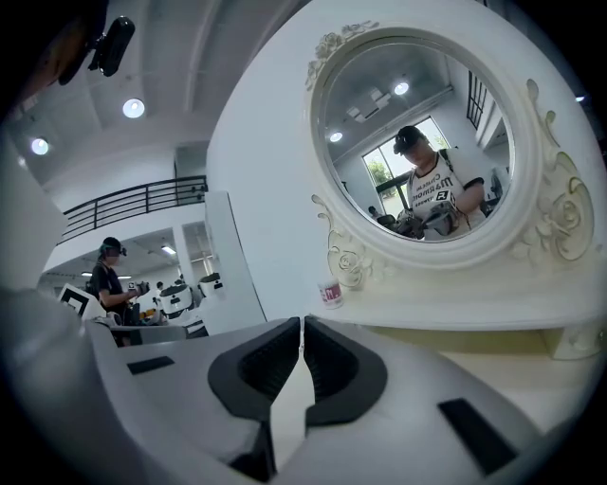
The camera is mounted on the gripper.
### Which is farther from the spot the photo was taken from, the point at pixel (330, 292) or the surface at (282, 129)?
surface at (282, 129)

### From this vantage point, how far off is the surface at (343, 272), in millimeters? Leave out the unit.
411

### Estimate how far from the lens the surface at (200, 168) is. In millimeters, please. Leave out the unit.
3260

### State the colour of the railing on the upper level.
The railing is black.

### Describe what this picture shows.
A wide-angle view past a gripper's black-tipped jaws shows an ornate white vanity with a round mirror reflecting a person in a cap, while another person stands at the left of a large white room.

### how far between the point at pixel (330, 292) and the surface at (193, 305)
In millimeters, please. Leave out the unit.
2754

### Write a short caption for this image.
Gripper facing an ornate vanity mirror

